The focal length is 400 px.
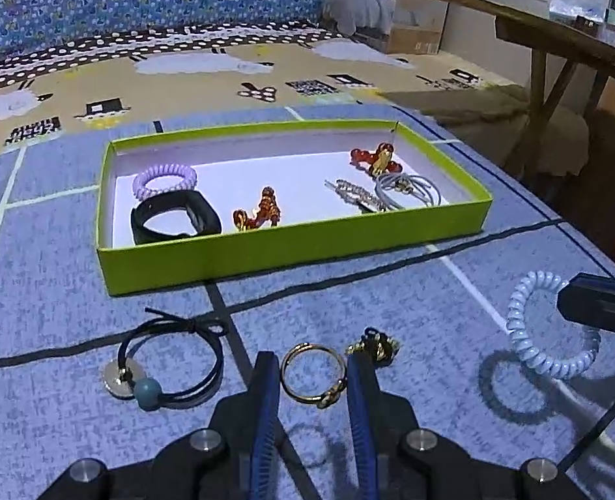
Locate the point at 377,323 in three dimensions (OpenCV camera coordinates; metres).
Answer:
(0.039, 0.041, 0.218)

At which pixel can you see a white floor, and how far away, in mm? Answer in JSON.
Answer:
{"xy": [303, 193], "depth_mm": 316}

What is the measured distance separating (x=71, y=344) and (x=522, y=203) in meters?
0.391

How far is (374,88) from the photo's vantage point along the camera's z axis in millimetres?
840

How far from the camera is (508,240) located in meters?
0.300

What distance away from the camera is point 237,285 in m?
0.230

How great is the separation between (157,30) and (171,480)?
1435 millimetres

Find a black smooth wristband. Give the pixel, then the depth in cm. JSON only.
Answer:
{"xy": [174, 219], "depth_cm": 26.6}

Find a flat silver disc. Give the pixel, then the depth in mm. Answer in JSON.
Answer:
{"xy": [118, 378], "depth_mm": 168}

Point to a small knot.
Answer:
(312,375)

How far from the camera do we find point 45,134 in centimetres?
52.4

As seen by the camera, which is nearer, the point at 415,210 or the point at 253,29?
the point at 415,210

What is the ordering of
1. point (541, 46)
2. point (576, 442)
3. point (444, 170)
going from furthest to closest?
point (541, 46)
point (444, 170)
point (576, 442)

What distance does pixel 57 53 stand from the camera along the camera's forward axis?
958mm

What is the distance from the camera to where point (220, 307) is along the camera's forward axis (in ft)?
0.708

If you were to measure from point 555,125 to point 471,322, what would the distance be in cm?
97.1

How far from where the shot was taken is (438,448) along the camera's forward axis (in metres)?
0.072

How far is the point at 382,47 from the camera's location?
1.229 m

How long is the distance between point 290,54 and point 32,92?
0.710m

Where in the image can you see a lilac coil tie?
(164, 181)

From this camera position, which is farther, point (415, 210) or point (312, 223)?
point (415, 210)

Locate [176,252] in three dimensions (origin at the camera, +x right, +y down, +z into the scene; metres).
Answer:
(-0.071, 0.001, 0.209)

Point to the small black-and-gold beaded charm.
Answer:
(376,344)
